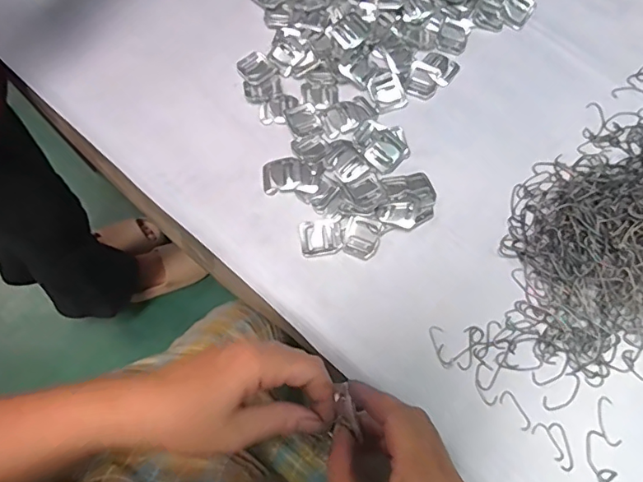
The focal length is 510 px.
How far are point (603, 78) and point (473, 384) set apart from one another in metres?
0.328

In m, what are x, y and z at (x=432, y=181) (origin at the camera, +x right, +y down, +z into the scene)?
(0.099, -0.053, 0.445)

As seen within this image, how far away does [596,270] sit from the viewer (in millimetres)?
404

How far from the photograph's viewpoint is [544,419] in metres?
0.378

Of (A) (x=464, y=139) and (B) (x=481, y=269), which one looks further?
(A) (x=464, y=139)

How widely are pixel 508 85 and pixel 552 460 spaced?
33.7cm

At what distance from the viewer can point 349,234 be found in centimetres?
43.1

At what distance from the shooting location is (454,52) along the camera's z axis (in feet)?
1.627

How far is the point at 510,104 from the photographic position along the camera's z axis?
0.477m

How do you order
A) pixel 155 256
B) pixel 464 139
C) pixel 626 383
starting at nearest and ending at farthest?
pixel 626 383 < pixel 464 139 < pixel 155 256

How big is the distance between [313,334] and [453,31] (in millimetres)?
328

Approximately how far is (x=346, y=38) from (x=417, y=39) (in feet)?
0.236

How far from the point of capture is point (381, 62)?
1.606 feet

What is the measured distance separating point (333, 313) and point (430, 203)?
12.7 centimetres

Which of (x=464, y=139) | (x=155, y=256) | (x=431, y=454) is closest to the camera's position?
(x=431, y=454)

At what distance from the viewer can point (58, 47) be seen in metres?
0.514

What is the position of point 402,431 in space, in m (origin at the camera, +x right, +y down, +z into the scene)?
(0.041, 0.097, 0.256)

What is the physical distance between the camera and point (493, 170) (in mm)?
453

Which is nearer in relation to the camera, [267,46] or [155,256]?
[267,46]

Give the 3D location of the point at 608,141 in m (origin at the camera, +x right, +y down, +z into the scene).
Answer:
(0.267, -0.093, 0.455)

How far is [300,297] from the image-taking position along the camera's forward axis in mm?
420

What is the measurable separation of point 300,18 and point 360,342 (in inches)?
12.63
